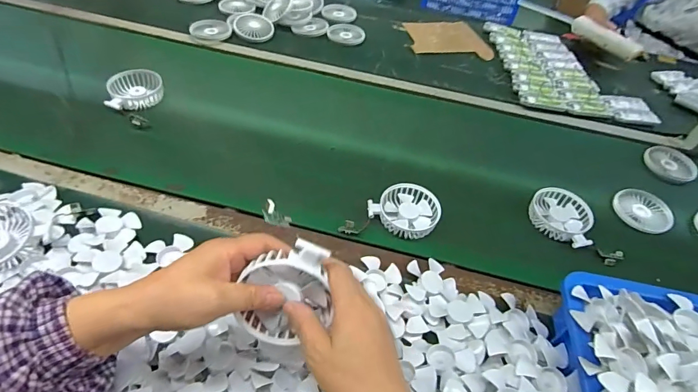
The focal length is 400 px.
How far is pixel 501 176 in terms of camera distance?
703mm

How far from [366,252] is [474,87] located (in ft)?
1.711

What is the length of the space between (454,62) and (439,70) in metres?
0.061

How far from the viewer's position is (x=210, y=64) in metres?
0.863

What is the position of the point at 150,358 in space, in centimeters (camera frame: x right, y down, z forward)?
(-20.7, 17.0, 42.2)

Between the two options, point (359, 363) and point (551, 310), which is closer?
point (359, 363)

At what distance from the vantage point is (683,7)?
1.111 m

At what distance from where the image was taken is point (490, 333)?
0.483 metres

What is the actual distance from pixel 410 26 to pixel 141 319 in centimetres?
100.0

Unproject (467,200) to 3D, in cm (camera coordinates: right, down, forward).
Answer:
(19.5, 0.8, 66.6)

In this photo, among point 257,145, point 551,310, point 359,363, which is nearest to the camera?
point 359,363

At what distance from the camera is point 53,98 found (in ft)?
2.429

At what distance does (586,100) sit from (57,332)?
3.225 ft

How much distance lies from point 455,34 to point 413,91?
334mm

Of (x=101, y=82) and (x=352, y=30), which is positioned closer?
(x=101, y=82)

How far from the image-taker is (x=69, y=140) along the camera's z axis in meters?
0.668

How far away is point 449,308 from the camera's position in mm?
496

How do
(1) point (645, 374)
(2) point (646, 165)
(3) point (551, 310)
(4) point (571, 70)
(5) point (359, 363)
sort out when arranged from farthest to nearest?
(4) point (571, 70) > (2) point (646, 165) > (3) point (551, 310) > (1) point (645, 374) > (5) point (359, 363)

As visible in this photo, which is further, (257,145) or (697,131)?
(697,131)

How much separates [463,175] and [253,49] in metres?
0.547

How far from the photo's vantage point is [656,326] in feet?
1.305

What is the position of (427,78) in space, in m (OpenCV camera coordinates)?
(0.175, -0.261, 0.900)

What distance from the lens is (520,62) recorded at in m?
0.977
